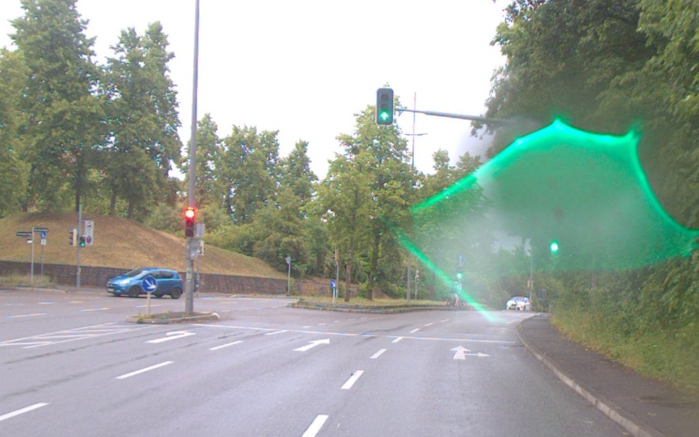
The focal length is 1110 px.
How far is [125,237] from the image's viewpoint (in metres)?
74.3

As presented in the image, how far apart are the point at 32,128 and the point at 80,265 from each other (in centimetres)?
1790

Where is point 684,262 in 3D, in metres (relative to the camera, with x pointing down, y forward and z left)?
(0.71, 18.64, -5.73)

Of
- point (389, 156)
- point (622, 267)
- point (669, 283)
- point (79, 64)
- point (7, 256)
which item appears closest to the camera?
point (669, 283)

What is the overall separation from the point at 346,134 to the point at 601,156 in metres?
33.8

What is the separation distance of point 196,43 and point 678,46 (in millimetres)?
21170

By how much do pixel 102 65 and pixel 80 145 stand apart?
6.10 meters

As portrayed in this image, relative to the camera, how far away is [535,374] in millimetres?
18351

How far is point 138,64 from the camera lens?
3058 inches

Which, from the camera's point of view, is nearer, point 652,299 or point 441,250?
point 652,299

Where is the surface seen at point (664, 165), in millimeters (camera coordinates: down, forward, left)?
(-771, 16517, -4744)

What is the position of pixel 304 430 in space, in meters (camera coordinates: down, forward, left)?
(2.04, 11.25, 0.45)

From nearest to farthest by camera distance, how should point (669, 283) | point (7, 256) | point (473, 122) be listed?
point (669, 283) → point (473, 122) → point (7, 256)

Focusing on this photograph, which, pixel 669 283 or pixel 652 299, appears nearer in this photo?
pixel 669 283

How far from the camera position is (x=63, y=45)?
76.2 metres

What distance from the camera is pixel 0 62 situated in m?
61.7

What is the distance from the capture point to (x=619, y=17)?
21.2m

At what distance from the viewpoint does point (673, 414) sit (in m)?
11.7

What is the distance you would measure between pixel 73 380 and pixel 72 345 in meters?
6.64

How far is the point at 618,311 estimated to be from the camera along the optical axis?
25.9 metres

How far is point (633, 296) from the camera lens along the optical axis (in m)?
25.4

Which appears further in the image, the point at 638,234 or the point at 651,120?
the point at 638,234

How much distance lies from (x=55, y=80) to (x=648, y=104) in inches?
2466
